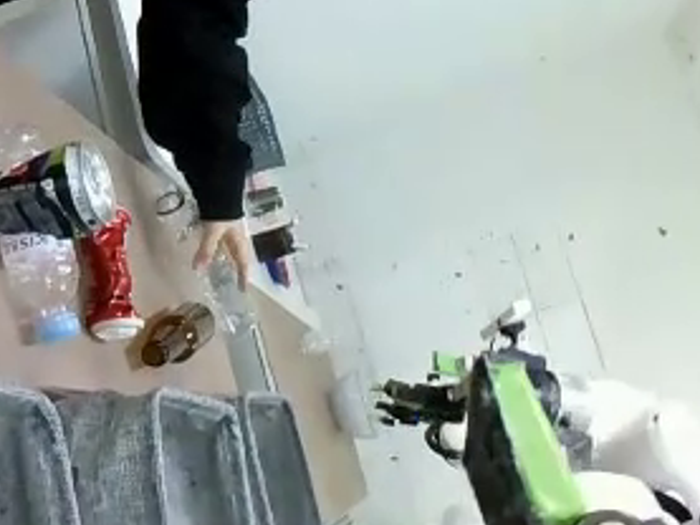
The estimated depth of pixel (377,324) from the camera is 396.4 centimeters.
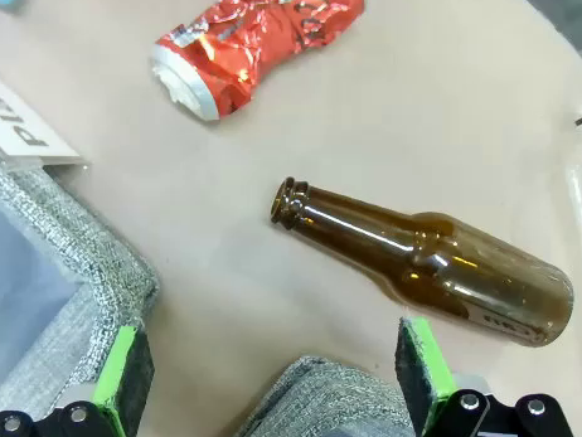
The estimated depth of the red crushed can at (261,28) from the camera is 23.0 centimeters.
